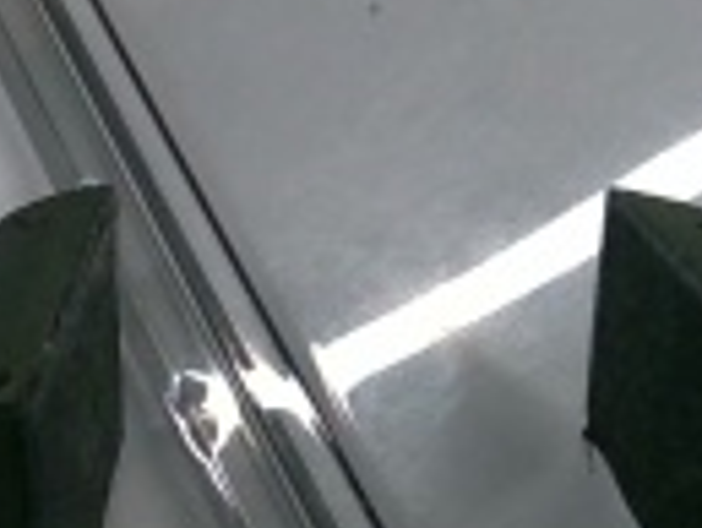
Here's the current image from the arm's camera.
depth of point column 296, row 367: 11 centimetres
point column 307, row 78 to point column 552, row 122 straight line: 3 centimetres
distance camera to point column 552, row 122: 13 centimetres
point column 149, row 421 observed depth: 11 centimetres
